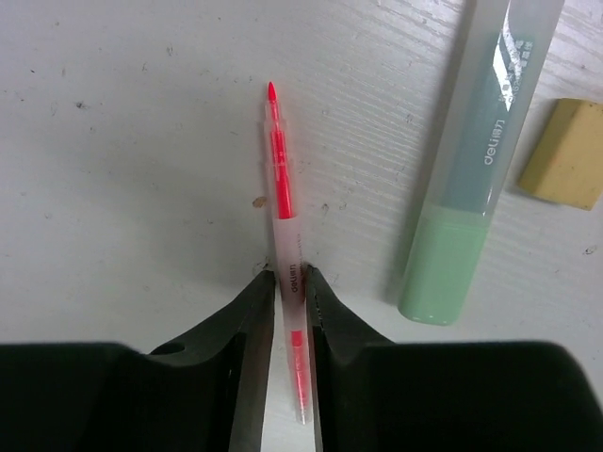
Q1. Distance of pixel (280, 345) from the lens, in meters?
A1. 0.16 meters

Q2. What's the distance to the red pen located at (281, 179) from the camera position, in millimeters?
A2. 130 millimeters

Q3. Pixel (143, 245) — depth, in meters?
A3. 0.15 meters

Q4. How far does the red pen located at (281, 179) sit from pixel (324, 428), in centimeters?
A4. 9 centimeters

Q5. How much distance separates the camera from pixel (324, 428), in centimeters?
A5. 6 centimeters

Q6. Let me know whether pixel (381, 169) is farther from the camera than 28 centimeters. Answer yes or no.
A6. no

